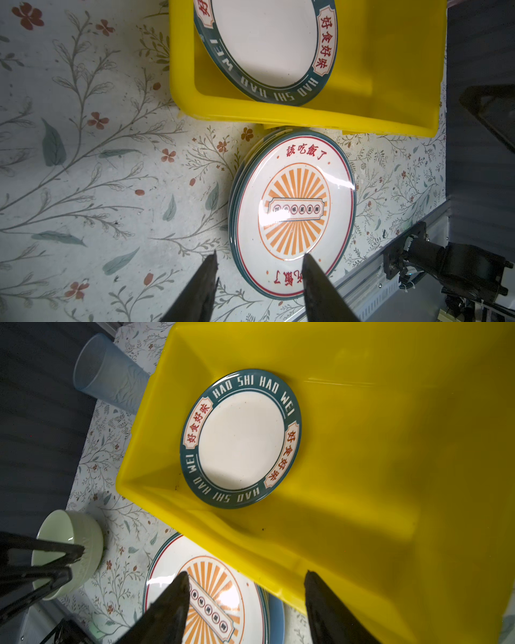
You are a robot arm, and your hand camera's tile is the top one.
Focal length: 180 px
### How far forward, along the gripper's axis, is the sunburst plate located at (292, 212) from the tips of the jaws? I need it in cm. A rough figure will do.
13 cm.

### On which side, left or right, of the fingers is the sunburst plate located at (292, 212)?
My answer: right.

